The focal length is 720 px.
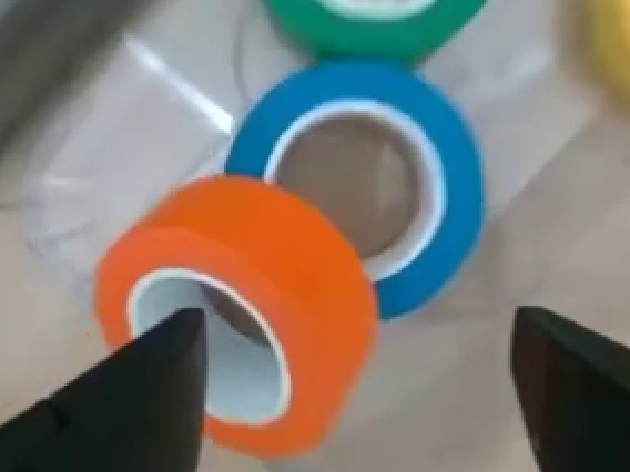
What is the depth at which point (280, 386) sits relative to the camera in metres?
0.147

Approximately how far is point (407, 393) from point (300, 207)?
75 millimetres

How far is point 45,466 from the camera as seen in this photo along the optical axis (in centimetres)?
6.1

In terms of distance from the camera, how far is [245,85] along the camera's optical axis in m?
0.189

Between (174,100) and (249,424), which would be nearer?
(249,424)

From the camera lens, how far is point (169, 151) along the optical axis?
0.190 m

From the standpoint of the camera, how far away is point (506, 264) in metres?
0.194

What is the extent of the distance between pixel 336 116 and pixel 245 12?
42mm

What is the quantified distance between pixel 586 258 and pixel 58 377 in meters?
0.146

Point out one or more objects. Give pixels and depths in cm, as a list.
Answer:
- orange tape (242, 340): 15.7 cm

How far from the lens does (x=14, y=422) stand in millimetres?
70

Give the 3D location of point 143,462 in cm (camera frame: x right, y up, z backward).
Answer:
(-1.8, -2.4, -7.6)

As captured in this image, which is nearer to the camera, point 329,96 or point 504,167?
point 329,96

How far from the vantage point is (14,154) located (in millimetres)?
189

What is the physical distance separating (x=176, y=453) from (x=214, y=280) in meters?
0.054

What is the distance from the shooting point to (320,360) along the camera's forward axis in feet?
0.458

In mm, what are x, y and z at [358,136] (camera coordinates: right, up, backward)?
(11, 27, -190)

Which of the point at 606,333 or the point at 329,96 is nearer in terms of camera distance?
the point at 329,96
